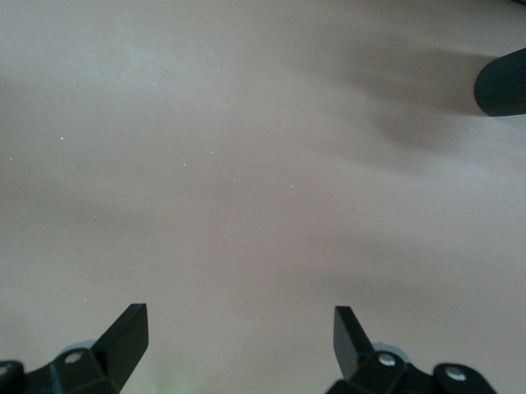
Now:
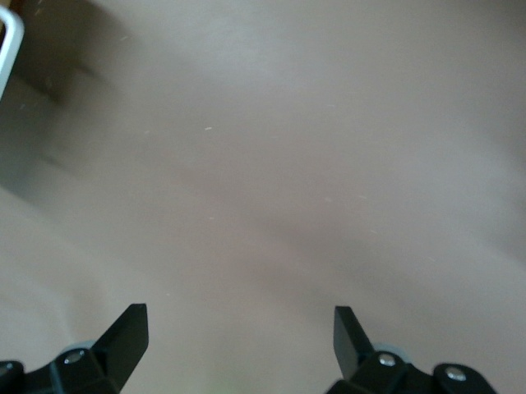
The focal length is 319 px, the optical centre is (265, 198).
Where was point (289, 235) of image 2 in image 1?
[167, 210]
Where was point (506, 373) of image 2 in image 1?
[397, 269]
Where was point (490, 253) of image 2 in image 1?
[339, 167]
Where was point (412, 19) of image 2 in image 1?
out of view
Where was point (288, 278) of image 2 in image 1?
[181, 249]
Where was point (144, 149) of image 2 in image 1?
[14, 176]
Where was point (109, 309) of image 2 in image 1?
[37, 334]
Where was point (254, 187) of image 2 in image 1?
[120, 177]
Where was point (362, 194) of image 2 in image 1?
[212, 152]
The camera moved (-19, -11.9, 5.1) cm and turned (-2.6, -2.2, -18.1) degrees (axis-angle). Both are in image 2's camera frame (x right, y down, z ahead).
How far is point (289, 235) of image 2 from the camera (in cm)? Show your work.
Same point in image 1: (167, 210)
Lens distortion: small
Without the rotation = (167, 210) rotated by (2.6, 2.2, 18.1) degrees = (183, 167)
Shift in x = 183 - 289 = -106 px
Pixels from centre = 183 - 265 = -82 px
Depth = (focal length * move right - pixels from centre * move ahead) / shift = (319 * (-19) - (-82) * 5.1) / (-106) = (-6061 - (-418.2)) / (-106) = -5642.8 / (-106) = 53.2 cm
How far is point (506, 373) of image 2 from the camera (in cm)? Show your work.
Same point in image 1: (397, 269)
Lens distortion: small
Without the rotation = (397, 269) rotated by (2.6, 2.2, 18.1) degrees = (383, 295)
Shift in x = 383 - 506 = -123 px
Pixels from centre = 383 - 265 = 118 px
Depth = (focal length * move right - pixels from centre * move ahead) / shift = (319 * (-19) - 118 * 5.1) / (-123) = (-6061 - 601.8) / (-123) = -6662.8 / (-123) = 54.2 cm
